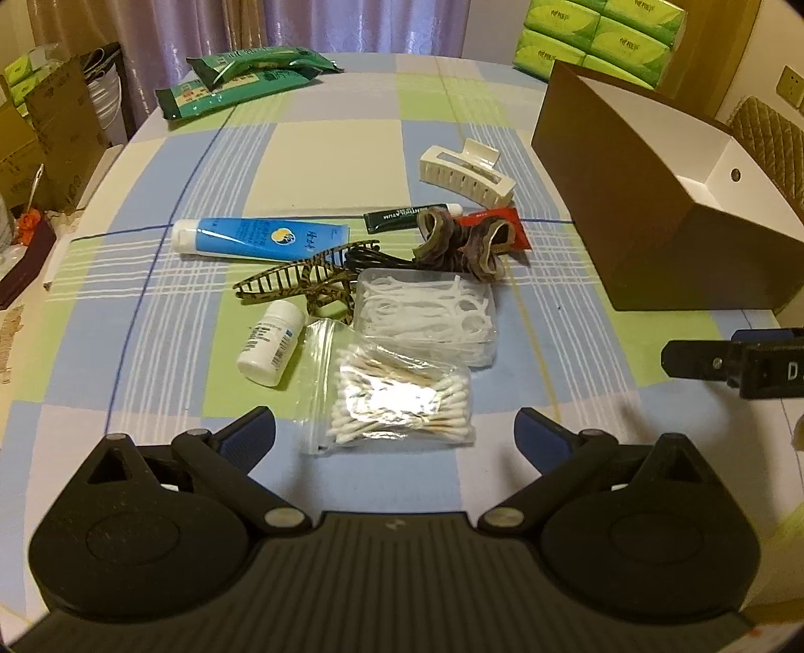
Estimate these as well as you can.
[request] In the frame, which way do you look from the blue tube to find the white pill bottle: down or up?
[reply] Down
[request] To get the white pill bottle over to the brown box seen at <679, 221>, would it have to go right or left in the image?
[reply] Right
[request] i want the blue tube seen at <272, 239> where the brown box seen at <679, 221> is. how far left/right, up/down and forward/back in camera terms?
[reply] 27.7 cm right / 0.3 cm up / 8.3 cm back
